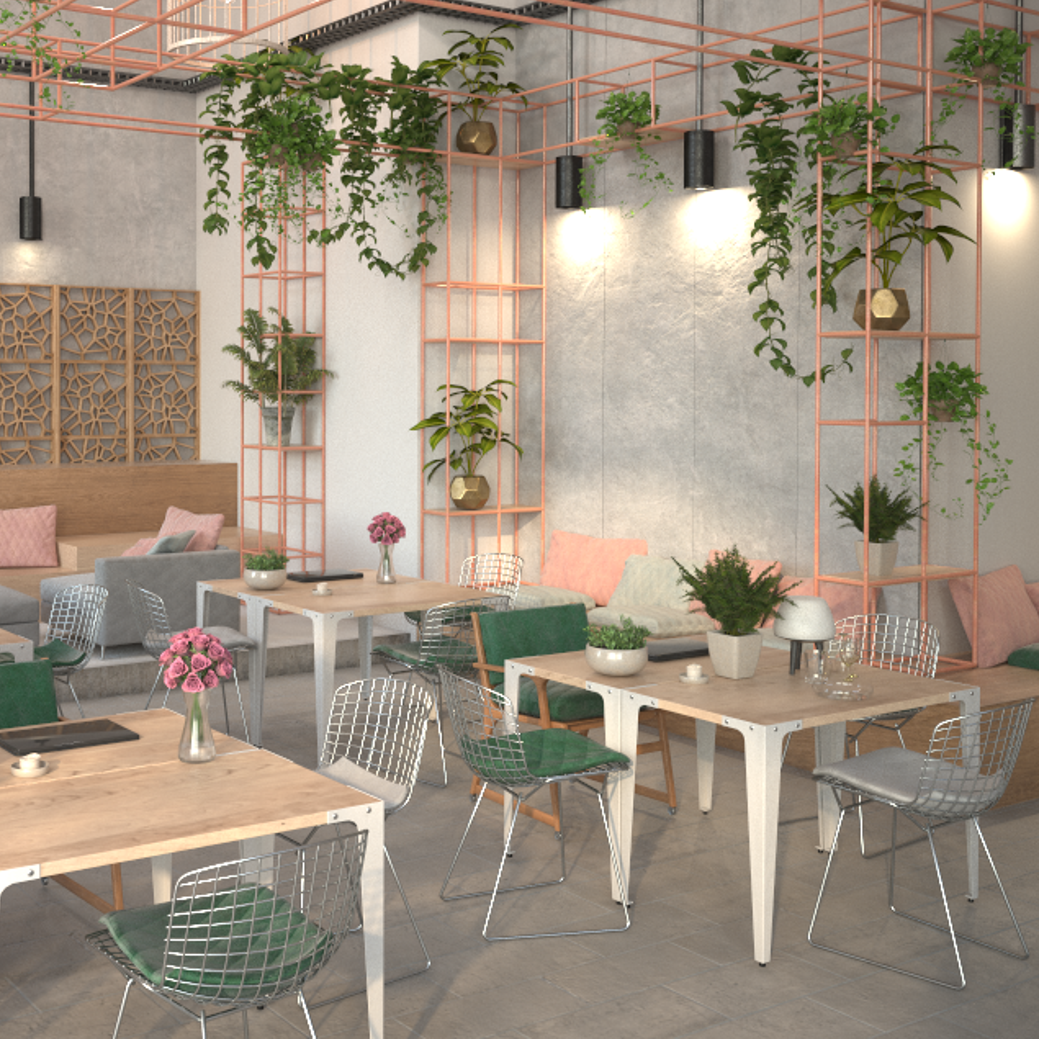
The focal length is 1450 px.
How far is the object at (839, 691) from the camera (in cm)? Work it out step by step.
Opposite edges: (813, 689), (873, 692)
Actual span ≈ 22.4 cm
Apparent span = √((873 − 813)² + (692 − 689)²) = 60 px
Depth = focal length × actual span ÷ apparent span = 1450 × 22.4 ÷ 60 = 541.3 cm
